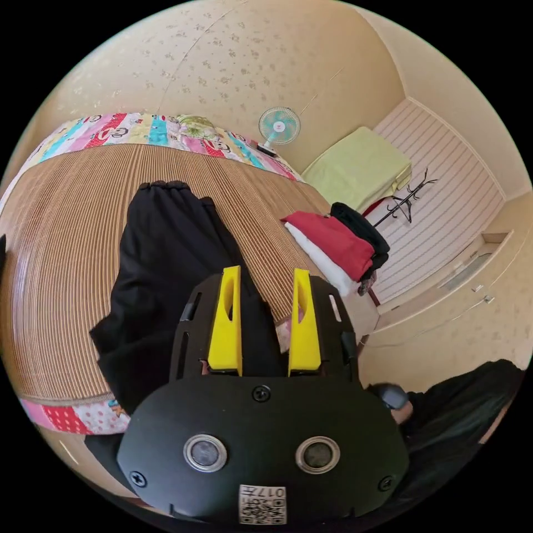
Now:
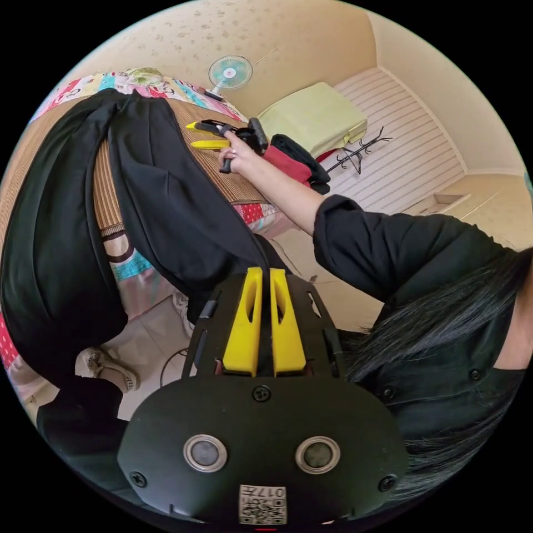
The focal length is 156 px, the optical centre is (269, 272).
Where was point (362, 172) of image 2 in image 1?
[412, 220]
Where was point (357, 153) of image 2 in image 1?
[407, 200]
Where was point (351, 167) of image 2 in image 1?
[401, 216]
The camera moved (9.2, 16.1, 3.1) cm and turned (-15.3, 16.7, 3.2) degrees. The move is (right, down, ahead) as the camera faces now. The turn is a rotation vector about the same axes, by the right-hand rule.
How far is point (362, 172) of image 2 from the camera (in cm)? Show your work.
Same point in image 1: (412, 220)
Lens distortion: too large to triangulate
Estimated depth ≈ 165.2 cm
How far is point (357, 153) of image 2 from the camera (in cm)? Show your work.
Same point in image 1: (407, 200)
Lens distortion: too large to triangulate
Estimated depth ≈ 148.4 cm
